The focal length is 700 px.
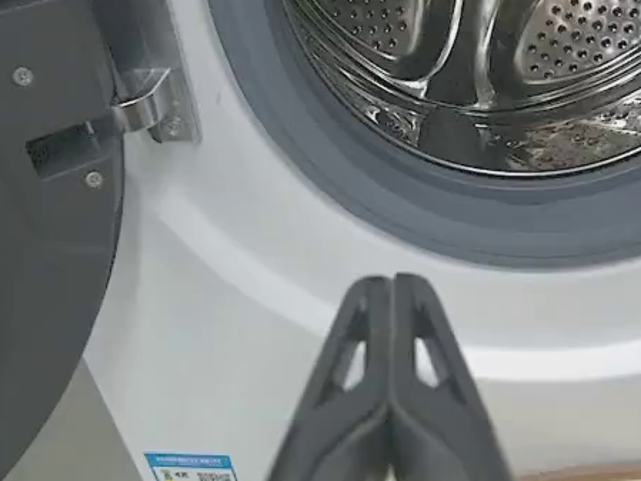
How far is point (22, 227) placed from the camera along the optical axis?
336 mm

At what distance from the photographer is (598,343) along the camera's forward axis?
438mm

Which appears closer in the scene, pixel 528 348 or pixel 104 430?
pixel 528 348

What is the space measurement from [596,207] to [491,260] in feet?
0.237

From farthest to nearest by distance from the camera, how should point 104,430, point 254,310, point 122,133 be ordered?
point 104,430 > point 254,310 > point 122,133

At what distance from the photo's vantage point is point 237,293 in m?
0.440

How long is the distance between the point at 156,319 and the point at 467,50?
44.1cm

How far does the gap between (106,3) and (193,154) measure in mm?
92

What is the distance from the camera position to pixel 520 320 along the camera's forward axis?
1.443ft

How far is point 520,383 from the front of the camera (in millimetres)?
447

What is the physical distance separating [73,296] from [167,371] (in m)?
0.145

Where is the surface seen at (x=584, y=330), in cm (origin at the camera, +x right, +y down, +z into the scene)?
(16.9, 5.9, 43.4)

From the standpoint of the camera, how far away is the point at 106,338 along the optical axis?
485mm

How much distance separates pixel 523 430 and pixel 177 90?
0.317 m

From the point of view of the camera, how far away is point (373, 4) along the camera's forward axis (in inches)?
27.66

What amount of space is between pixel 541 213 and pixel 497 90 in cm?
33.9

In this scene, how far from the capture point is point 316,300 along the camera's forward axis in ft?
1.493

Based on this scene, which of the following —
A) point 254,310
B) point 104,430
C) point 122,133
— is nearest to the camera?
point 122,133

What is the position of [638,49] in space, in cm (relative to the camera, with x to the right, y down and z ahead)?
(32.4, -19.7, 68.4)

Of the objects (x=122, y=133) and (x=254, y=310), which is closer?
(x=122, y=133)

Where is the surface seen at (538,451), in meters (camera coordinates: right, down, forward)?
(0.155, 0.153, 0.486)

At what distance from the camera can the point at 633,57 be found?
68.3cm
